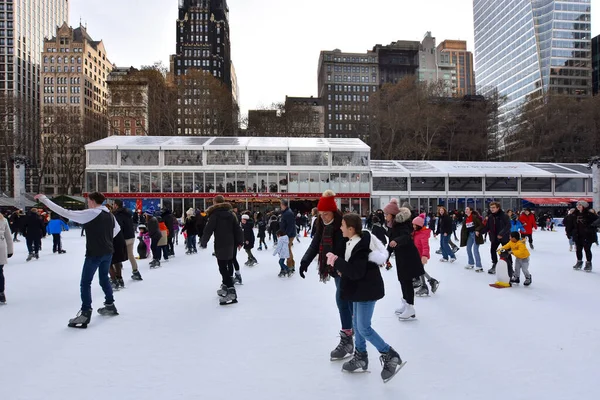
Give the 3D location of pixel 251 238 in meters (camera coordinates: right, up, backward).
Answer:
(-1.08, -0.86, -9.50)

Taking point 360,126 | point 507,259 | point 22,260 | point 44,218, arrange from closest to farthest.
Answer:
point 507,259 < point 22,260 < point 44,218 < point 360,126

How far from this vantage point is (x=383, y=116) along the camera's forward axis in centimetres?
4791

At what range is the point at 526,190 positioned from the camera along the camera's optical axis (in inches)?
1389

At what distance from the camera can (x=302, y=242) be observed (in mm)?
16766

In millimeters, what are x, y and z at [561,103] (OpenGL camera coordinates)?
(29457, 10870, -48000)

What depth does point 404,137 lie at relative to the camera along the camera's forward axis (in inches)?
1893

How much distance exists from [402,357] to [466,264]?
21.9 feet

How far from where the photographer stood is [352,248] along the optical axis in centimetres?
304

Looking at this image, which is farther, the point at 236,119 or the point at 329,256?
the point at 236,119

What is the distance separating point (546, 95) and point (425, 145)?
50.2 feet

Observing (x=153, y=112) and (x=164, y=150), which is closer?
(x=164, y=150)

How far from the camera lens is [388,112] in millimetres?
48969

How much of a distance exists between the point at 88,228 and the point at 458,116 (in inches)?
2086

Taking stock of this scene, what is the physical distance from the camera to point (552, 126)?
4775 cm

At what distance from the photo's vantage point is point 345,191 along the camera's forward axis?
33.7 metres

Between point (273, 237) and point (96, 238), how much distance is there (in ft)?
38.1

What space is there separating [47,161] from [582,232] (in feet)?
190

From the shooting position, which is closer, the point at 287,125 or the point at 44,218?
the point at 44,218

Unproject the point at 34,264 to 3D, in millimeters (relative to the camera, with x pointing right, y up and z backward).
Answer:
(-6226, -1512, -9992)

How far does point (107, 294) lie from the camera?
16.4 ft

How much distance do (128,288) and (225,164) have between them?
27138 mm

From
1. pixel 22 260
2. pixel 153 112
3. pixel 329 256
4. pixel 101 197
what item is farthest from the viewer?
pixel 153 112
